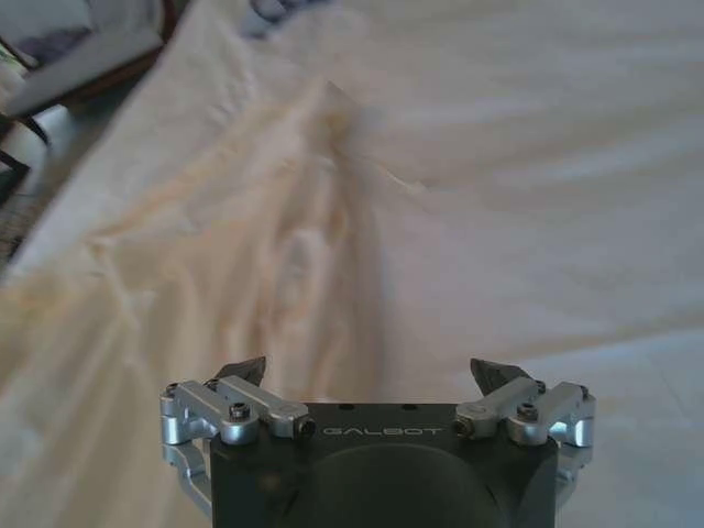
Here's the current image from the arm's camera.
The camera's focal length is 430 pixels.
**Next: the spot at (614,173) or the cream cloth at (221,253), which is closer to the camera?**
the spot at (614,173)

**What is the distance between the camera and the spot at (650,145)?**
324 mm

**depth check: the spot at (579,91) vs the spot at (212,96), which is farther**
the spot at (212,96)

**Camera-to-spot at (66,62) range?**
2992 mm

